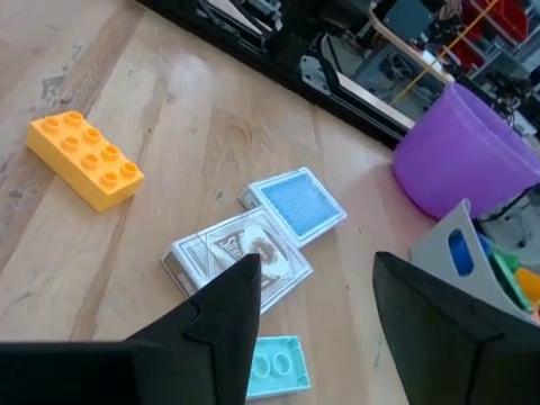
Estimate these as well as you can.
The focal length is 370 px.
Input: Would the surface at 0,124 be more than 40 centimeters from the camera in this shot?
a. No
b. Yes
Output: a
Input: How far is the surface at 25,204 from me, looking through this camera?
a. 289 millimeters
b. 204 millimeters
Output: b
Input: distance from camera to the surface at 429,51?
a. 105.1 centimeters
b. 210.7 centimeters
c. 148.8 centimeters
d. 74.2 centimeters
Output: b
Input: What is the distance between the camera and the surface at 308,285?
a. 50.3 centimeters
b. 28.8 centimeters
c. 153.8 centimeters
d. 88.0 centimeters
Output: b
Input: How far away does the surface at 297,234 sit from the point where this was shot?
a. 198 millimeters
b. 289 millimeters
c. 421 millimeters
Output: b
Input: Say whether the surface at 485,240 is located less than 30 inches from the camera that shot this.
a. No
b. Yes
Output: b
